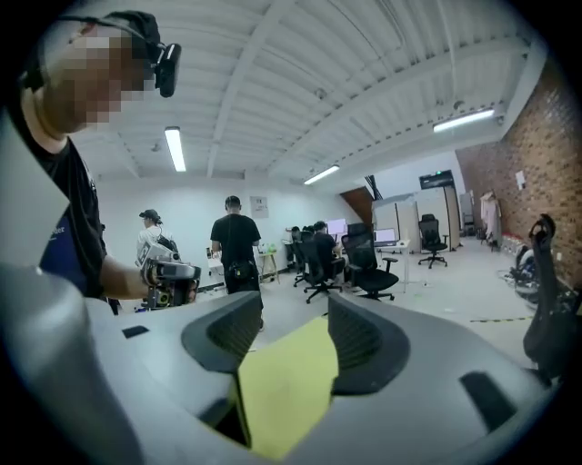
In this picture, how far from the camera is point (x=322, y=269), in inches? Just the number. 75.5
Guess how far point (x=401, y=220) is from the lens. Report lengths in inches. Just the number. 139.0
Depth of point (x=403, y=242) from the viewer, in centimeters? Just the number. 173.6
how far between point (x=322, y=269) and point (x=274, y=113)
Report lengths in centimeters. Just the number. 243.3
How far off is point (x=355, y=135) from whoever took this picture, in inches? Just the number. 93.6
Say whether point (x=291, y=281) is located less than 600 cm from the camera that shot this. yes
